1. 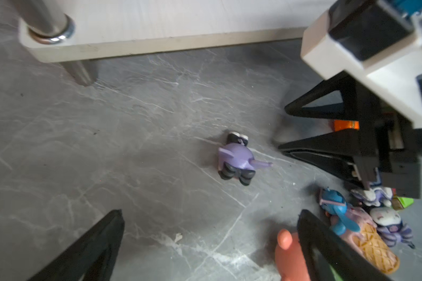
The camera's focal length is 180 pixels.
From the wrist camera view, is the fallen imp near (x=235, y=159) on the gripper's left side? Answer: Nope.
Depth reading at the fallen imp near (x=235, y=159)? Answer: 16.4 cm.
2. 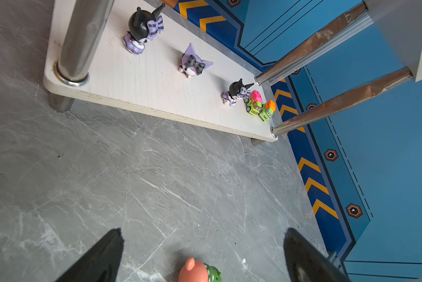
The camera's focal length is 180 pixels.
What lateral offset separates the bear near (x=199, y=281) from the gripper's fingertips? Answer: Left 0.3 cm.
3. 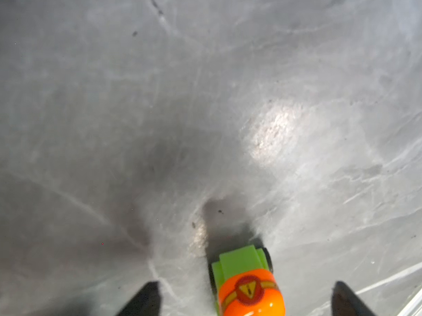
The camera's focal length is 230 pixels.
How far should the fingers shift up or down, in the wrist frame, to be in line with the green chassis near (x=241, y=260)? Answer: Up 0.4 cm.
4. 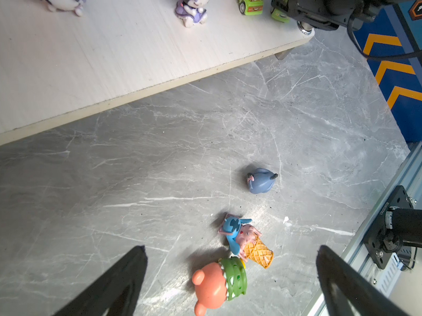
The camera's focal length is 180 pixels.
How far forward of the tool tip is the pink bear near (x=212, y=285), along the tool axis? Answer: 5.2 cm.
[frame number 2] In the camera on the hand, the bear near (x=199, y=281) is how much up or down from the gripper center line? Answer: Down 17.7 cm.
